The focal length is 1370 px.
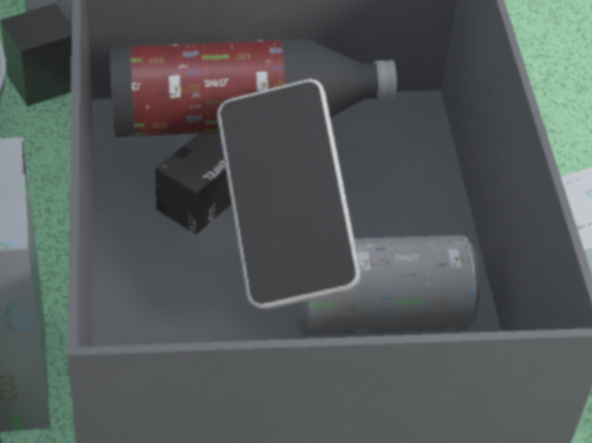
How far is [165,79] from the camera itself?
986 millimetres

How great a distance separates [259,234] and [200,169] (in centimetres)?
10.3

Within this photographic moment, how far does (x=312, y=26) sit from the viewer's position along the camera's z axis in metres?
1.093

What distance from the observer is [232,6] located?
3.509ft

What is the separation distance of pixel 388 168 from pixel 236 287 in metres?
0.175

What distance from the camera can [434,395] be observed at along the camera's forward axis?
794 millimetres

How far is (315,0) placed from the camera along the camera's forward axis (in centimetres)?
107.4

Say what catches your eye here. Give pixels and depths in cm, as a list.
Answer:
- phone (287, 195): 93.8 cm
- box (4, 277): 78.8 cm
- bottle (226, 74): 99.1 cm

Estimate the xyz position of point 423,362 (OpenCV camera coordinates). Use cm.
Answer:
(7.1, 7.9, 76.9)

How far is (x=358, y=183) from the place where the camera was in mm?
1075

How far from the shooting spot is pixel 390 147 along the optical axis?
110.5cm

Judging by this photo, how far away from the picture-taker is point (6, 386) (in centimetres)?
86.3

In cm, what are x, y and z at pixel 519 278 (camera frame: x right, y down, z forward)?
(15.0, 3.9, 93.2)
